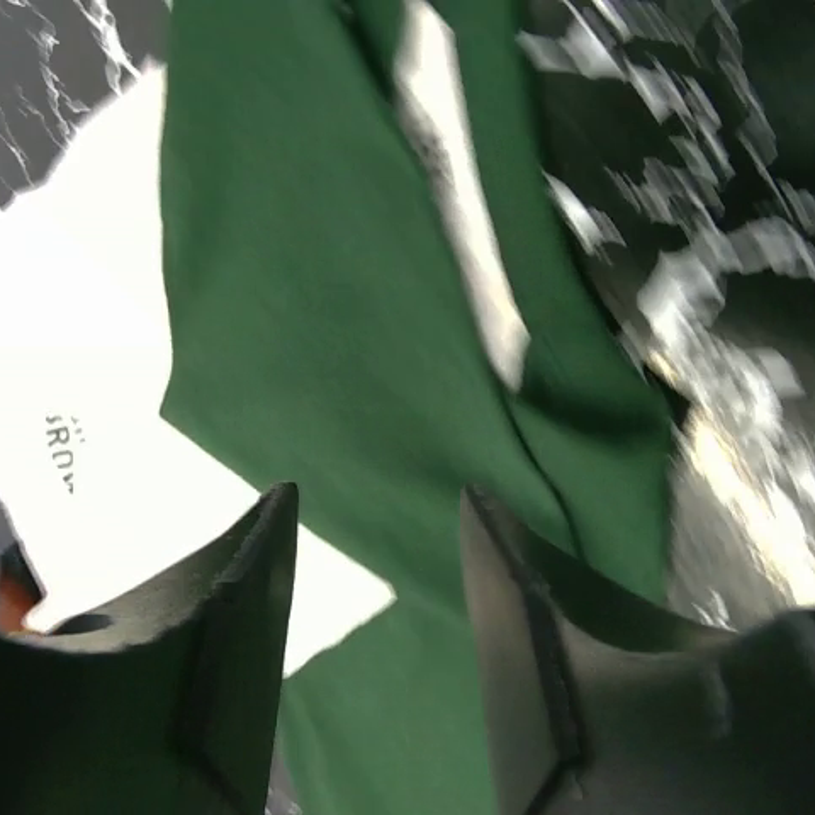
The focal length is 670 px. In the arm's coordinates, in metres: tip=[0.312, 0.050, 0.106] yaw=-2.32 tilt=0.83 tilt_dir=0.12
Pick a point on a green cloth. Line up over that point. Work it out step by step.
Green cloth: at (311, 255)
Where the gripper would land: (557, 396)
Error right in the picture ≈ -0.106 m
Error up in the picture ≈ 0.036 m
Picture right, in the arm's axes = (cos(yaw), sin(yaw)) = (cos(-2.32), sin(-2.32)) = (-0.681, -0.732)
Picture up, in the arm's axes = (-sin(yaw), cos(yaw)) = (0.732, -0.681)
Move = error right · picture right + error up · picture up = -0.106 · (-0.681, -0.732) + 0.036 · (0.732, -0.681) = (0.099, 0.053) m
New position = tip + move = (0.312, 0.050) + (0.099, 0.053) = (0.411, 0.103) m
Distance to move = √(0.099² + 0.053²) = 0.112 m
Lined up to begin with (within 0.02 m)? 0.112 ≥ 0.02, so no
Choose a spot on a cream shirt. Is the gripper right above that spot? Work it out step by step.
Cream shirt: at (22, 340)
Where the gripper would land: (557, 396)
Error right in the picture ≈ -0.410 m
Error up in the picture ≈ -0.048 m (measured parallel to the ground, though from here the point appears above the landing spot)
Picture right, in the arm's axes = (cos(yaw), sin(yaw)) = (cos(-2.32), sin(-2.32)) = (-0.681, -0.732)
Picture up, in the arm's axes = (-sin(yaw), cos(yaw)) = (0.732, -0.681)
Move = error right · picture right + error up · picture up = -0.410 · (-0.681, -0.732) + (-0.048) · (0.732, -0.681) = (0.244, 0.333) m
New position = tip + move = (0.312, 0.050) + (0.244, 0.333) = (0.556, 0.383) m
Distance to move = √(0.244² + 0.333²) = 0.413 m
Lined up (within 0.02 m)? 0.413 ≥ 0.02, so no
